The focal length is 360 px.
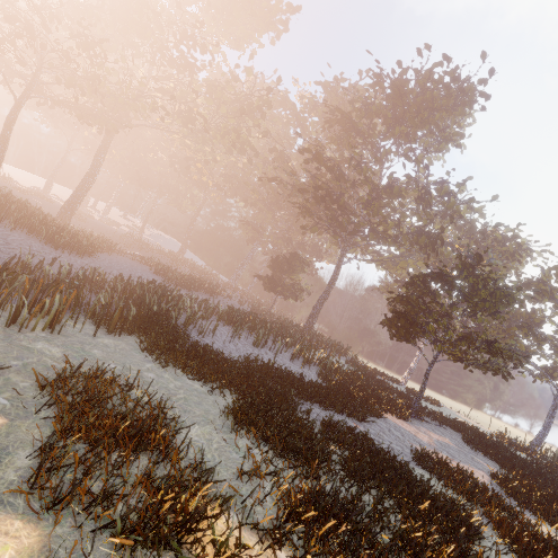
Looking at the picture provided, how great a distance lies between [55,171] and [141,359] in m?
56.9

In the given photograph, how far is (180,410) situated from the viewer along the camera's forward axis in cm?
791

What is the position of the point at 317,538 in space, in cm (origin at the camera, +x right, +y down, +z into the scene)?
(53, 358, 506)

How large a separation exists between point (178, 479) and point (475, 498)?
321 inches

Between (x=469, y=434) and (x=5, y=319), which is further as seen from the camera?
(x=469, y=434)

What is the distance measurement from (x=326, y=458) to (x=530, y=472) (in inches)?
528

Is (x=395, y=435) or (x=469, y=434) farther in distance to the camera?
(x=469, y=434)

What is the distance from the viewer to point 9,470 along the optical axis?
436cm

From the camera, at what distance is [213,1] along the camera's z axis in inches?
1483

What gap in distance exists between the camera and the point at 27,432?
16.9ft

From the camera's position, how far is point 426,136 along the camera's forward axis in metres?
30.6

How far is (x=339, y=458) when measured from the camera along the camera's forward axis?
28.0 ft

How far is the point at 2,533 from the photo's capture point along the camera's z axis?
3.58m

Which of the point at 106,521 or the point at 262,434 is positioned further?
the point at 262,434

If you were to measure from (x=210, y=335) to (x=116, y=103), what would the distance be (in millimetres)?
29014

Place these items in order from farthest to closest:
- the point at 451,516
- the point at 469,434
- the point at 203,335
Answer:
the point at 469,434
the point at 203,335
the point at 451,516

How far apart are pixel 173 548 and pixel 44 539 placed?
136 centimetres

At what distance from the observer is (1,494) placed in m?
4.01

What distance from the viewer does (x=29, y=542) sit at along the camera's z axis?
142 inches

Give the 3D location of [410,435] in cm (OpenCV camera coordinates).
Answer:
(528, 625, 1453)

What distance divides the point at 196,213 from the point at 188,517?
197ft

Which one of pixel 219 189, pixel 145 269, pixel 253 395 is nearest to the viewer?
pixel 253 395

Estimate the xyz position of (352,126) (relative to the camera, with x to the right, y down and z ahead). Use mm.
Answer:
(6753, -14010, 32833)
